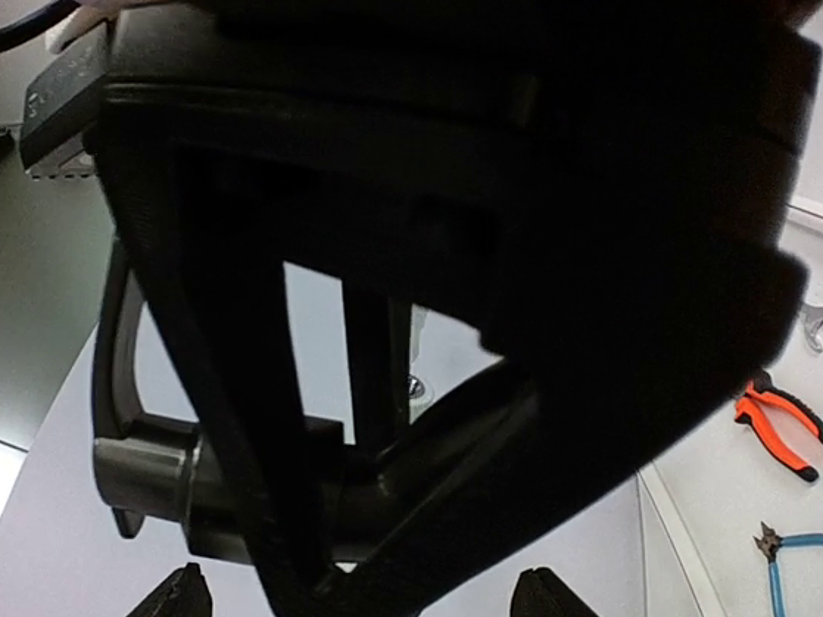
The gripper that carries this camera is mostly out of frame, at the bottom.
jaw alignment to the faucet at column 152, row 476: 37 millimeters to the left / 33 millimeters up.
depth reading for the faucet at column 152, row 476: 79 millimeters.
